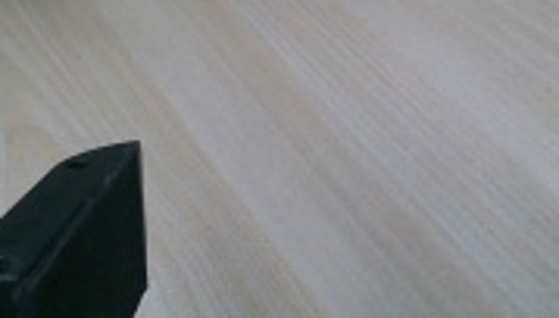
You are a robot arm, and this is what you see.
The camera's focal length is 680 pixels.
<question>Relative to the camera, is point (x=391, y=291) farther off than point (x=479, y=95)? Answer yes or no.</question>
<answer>No</answer>
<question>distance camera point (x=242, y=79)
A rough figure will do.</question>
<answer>Roughly 18cm</answer>
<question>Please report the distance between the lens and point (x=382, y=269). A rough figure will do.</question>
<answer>Roughly 15cm</answer>
